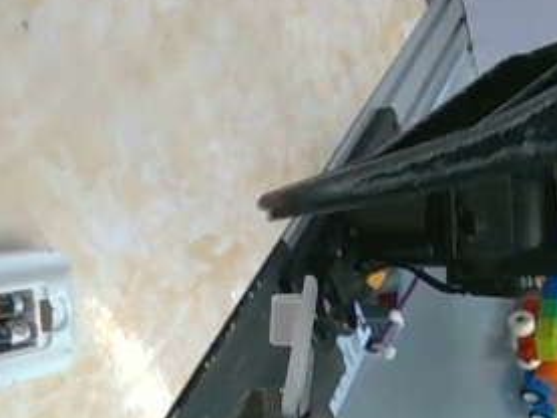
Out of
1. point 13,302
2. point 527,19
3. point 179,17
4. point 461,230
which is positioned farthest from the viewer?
point 527,19

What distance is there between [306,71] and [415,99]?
184mm

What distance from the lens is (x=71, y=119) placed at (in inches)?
14.63

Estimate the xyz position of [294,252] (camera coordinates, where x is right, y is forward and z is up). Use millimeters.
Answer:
(10, 530, -27)

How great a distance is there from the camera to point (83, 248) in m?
0.372

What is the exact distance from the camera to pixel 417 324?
2.299ft

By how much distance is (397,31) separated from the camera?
0.689 metres

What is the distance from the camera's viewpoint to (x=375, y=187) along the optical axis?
152 millimetres

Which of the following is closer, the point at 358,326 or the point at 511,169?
the point at 511,169

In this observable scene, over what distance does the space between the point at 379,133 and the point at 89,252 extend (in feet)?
1.009

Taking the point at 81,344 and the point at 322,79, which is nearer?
the point at 81,344

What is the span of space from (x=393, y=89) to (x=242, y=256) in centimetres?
24.6

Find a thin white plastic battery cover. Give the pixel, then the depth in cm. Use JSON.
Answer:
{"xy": [292, 314], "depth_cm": 17.2}

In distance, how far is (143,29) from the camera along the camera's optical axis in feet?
1.367

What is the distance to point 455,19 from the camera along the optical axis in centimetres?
80.5

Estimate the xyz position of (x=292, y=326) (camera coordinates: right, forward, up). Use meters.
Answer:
(0.003, 0.170, -0.023)

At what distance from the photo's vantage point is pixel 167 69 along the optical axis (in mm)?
430

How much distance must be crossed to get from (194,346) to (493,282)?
186 millimetres
